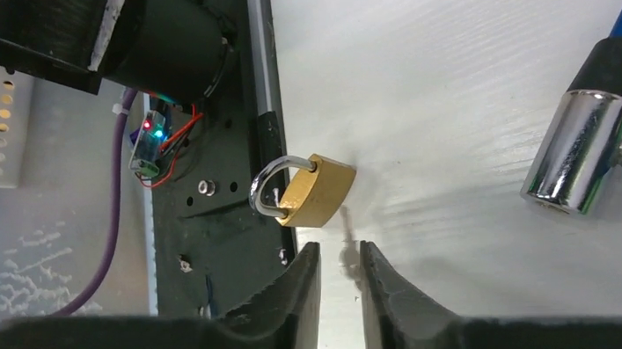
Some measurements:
* **forward gap from fingertips along the gripper's pointing direction to the brass padlock (centimeters):** 3.6
* **the brass padlock left-right relation to gripper:** left
